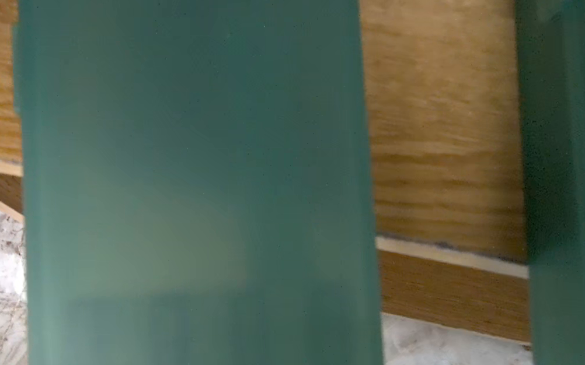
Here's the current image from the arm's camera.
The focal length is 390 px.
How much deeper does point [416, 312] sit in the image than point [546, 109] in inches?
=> Depth difference is 5.6 inches.
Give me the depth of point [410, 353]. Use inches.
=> The camera is 10.6 inches from point [410, 353].
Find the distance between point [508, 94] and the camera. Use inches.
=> Its depth is about 5.2 inches.
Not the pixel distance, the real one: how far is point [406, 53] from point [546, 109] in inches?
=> About 1.5 inches apart.
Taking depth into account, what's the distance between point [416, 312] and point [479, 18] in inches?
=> Around 6.8 inches, point to point.
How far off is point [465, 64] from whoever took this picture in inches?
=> Somewhere near 5.2 inches.
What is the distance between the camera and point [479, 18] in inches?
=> I'd estimate 5.5 inches.
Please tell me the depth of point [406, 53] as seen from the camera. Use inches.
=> I'd estimate 5.2 inches.
